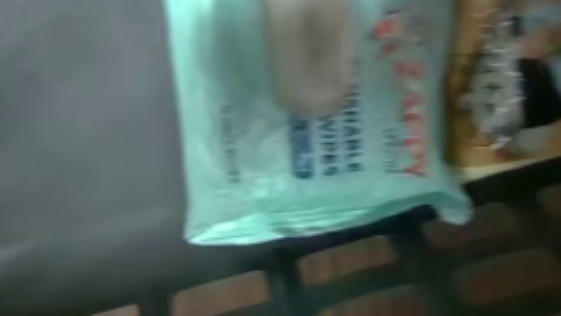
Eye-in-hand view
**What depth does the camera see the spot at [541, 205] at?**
19.0 centimeters.

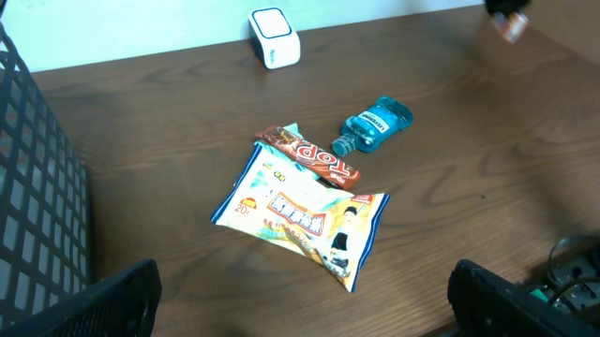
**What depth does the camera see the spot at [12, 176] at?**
23.9 centimeters.

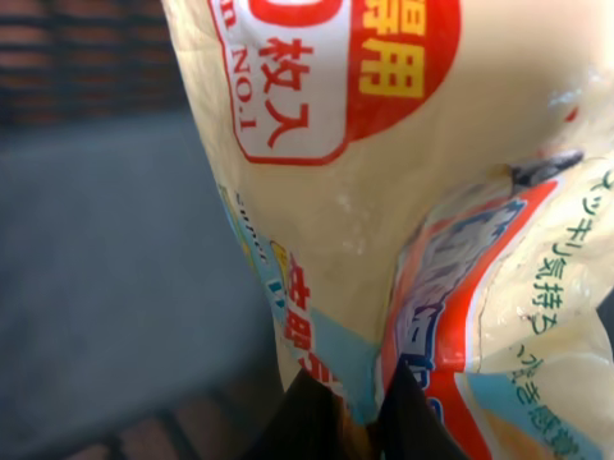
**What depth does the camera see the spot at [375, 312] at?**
7.1 centimeters.

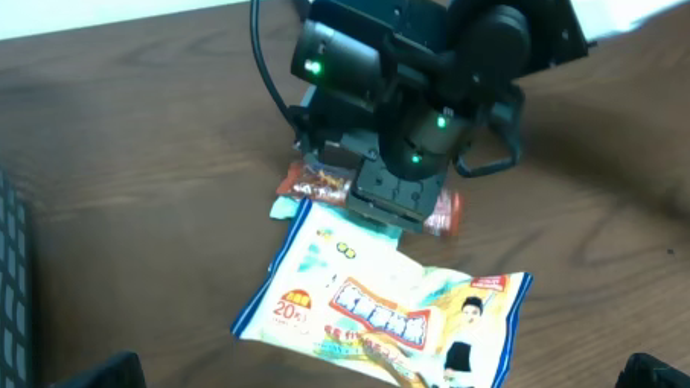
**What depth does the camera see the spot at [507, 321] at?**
38.6 centimeters.

